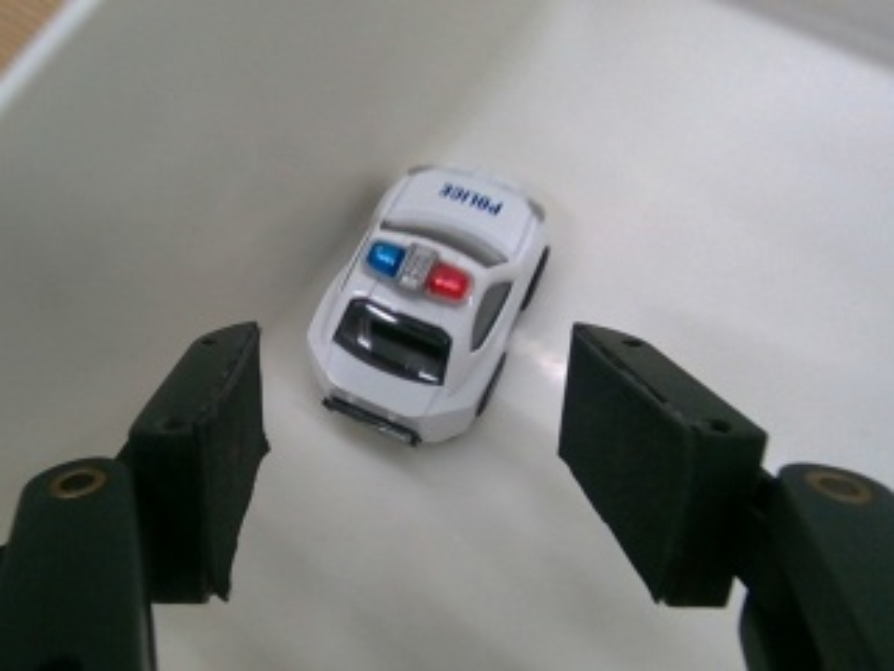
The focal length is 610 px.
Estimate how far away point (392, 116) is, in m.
0.139
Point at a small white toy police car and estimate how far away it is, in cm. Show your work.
Location: (431, 292)
Edges: (372, 427), (479, 178)
Apparent span = sqrt((479 - 372)^2 + (427 - 178)^2) = 271 px
Physical span ≈ 6.2 cm
Depth = focal length * physical span / apparent span = 610 * 6.2 / 271 = 14.0 cm
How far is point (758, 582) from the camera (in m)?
0.067
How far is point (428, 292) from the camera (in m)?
0.130
